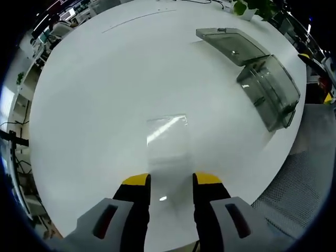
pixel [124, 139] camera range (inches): 5.3
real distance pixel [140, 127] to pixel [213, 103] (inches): 4.1
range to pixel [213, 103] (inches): 5.8
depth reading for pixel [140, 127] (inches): 5.5
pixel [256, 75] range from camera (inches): 4.2
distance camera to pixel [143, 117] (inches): 5.6
